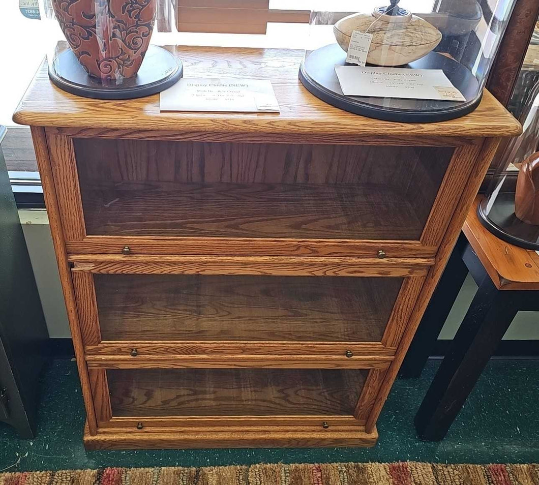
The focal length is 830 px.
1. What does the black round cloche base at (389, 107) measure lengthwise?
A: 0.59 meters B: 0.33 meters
B: 0.33 meters
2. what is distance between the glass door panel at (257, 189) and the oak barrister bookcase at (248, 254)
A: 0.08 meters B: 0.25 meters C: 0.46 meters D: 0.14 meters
D: 0.14 meters
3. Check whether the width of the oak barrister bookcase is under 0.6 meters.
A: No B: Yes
A: No
